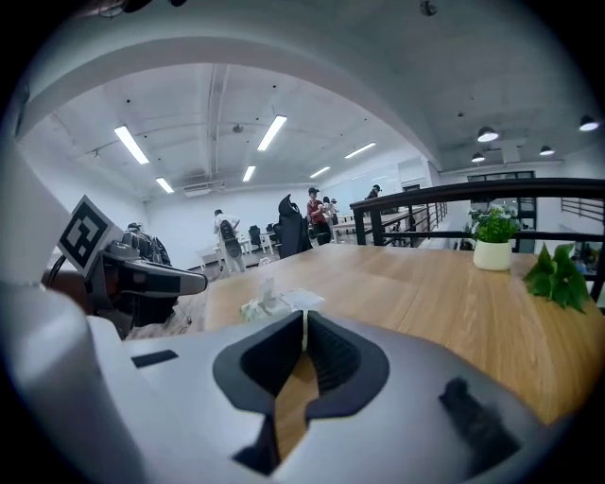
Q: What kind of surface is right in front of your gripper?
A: A light wooden tabletop
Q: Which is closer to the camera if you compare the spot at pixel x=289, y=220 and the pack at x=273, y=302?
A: Comparing how far the spot at pixel x=289, y=220 and the pack at x=273, y=302 are from the camera, the nearer is the pack at x=273, y=302.
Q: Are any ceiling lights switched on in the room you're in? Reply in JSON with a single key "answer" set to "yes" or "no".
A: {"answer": "yes"}
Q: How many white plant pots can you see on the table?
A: One
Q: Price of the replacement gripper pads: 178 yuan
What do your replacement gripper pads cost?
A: 178 yuan
